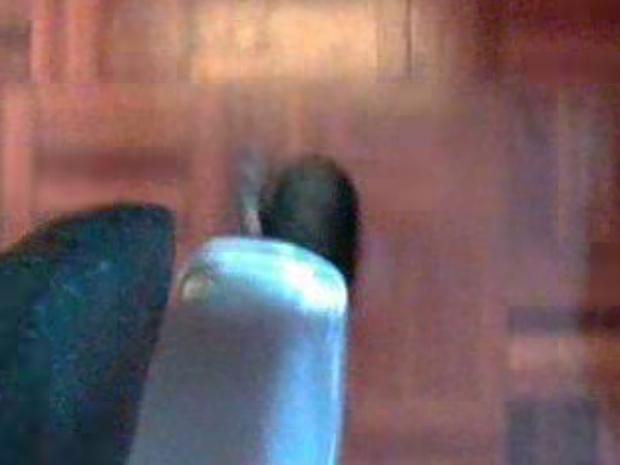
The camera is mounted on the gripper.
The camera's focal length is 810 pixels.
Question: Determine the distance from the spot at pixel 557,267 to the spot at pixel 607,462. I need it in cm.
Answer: 16.8 cm

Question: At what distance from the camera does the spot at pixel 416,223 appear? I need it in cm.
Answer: 64.7 cm

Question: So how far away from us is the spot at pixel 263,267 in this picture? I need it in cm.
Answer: 25.9 cm

